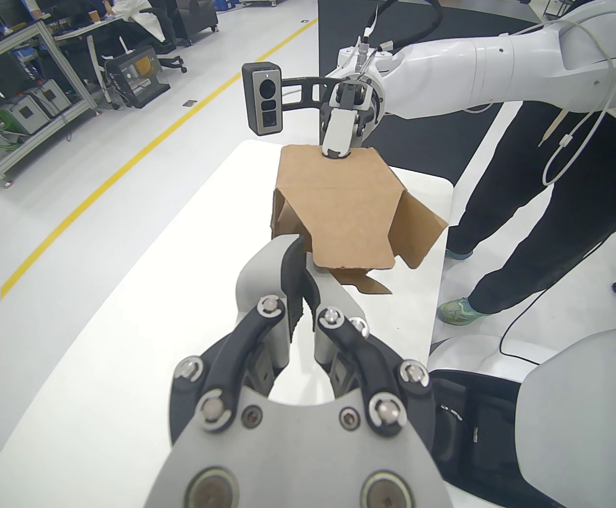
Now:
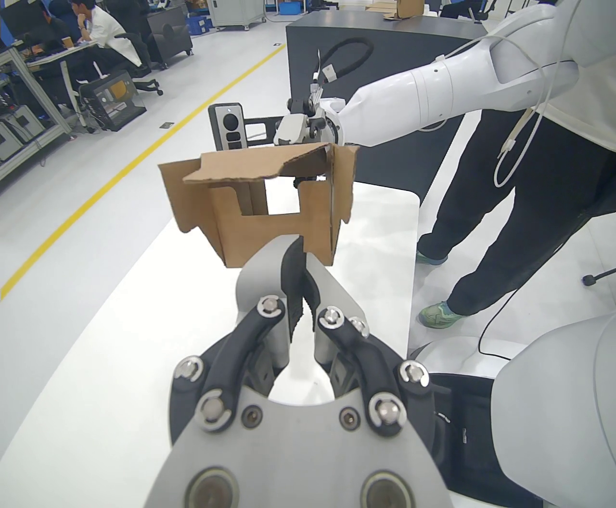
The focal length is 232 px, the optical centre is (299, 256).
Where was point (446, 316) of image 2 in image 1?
[466, 313]
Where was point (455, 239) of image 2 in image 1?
[482, 234]
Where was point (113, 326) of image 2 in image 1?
[134, 299]
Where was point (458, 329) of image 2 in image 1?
[477, 328]
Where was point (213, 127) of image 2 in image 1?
[248, 95]
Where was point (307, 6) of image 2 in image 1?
out of view
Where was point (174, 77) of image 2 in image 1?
[198, 54]
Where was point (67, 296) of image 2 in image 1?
[91, 268]
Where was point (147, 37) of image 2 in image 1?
[172, 12]
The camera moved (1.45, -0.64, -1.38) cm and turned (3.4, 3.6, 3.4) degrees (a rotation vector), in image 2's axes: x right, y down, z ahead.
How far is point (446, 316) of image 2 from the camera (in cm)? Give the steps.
In image 1: (466, 313)
Lens distortion: small
Without the rotation = (466, 313) rotated by (-3.4, -3.6, -3.4) degrees = (450, 316)
Disparity in x = 450 - 446 = 4 px, too small to triangulate
Estimated depth ≈ 100.3 cm
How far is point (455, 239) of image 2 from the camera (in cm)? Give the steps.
In image 1: (482, 234)
Lens distortion: too large to triangulate
Estimated depth ≈ 99.7 cm
